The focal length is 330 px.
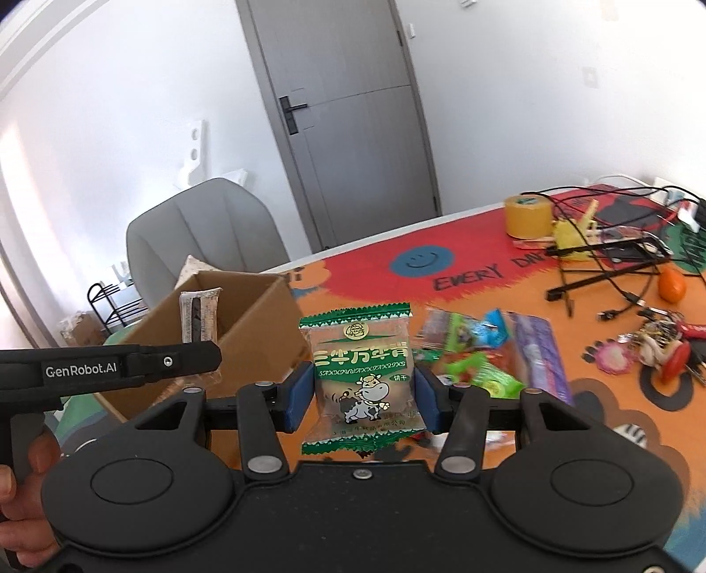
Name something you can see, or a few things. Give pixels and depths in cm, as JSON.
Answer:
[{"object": "table", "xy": [463, 282], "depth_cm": 40.9}, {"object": "green cow-print biscuit packet", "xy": [360, 375], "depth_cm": 12.5}]

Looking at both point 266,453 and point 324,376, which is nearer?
point 266,453

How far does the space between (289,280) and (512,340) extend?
369 millimetres

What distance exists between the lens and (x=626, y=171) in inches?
21.67

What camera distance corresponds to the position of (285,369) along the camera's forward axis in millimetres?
307

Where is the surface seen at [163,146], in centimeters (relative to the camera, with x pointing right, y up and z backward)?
(-118.5, 85.5, -156.8)

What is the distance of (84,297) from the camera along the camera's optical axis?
1.893m

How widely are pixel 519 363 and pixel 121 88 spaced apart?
91.42 inches

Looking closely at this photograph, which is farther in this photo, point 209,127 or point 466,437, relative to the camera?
point 209,127

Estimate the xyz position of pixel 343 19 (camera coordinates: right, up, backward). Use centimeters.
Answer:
(-10.6, 154.6, -140.7)

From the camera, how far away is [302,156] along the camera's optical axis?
5.863 ft

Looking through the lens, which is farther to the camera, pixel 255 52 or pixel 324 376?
pixel 255 52

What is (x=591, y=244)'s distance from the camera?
15.08 inches

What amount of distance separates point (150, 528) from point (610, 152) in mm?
921

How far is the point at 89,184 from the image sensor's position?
1.542 metres

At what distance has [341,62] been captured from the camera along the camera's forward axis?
1.548 meters

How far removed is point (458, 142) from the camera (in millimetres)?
1457

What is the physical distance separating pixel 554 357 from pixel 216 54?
6.732 ft
